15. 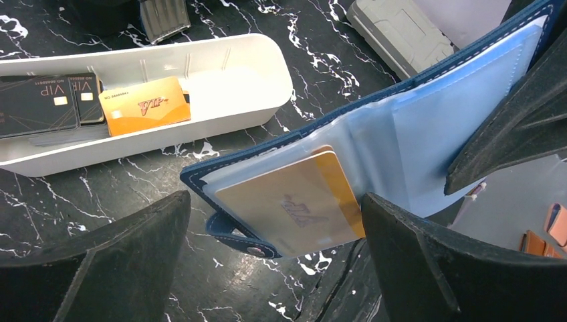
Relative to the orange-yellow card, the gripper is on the right.
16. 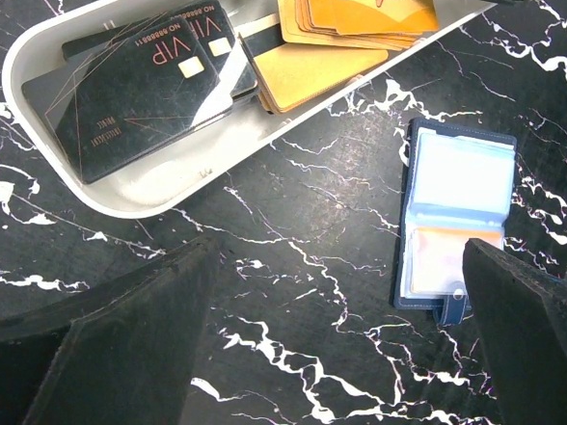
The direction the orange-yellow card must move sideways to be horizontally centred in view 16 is left.
